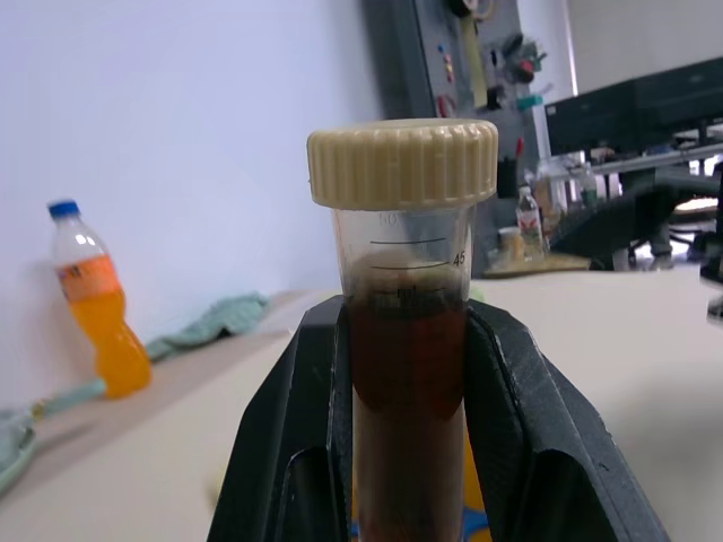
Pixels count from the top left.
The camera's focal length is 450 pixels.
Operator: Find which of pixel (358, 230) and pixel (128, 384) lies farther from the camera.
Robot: Pixel (128, 384)
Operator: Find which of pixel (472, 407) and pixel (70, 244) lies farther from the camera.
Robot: Pixel (70, 244)
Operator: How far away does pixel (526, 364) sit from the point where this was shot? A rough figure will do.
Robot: 7 cm
